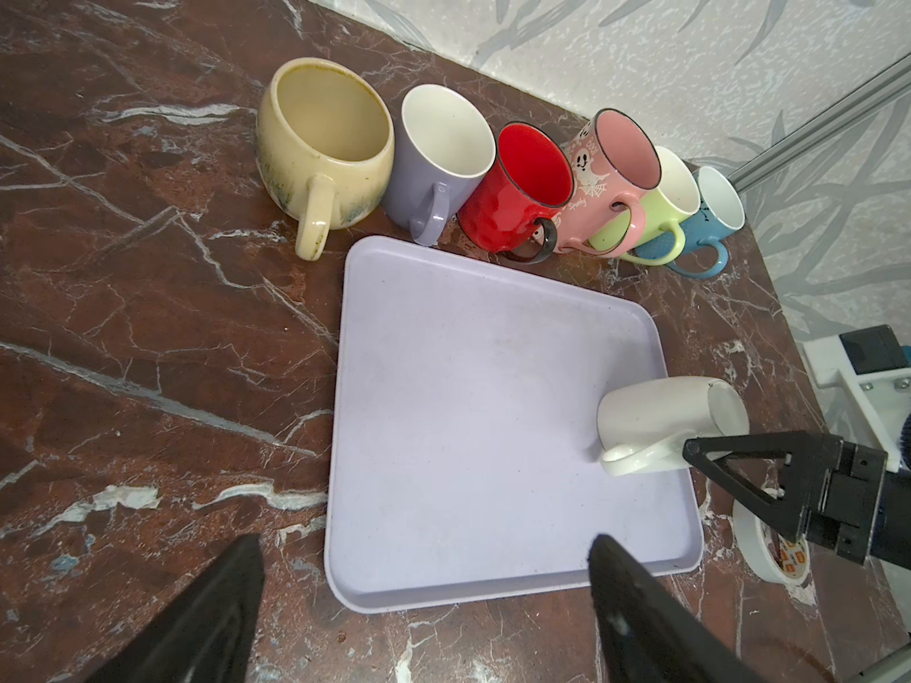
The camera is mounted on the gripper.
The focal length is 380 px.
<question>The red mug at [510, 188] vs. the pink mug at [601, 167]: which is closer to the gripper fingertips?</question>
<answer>the red mug</answer>
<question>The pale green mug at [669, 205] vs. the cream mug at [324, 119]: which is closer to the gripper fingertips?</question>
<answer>the cream mug</answer>
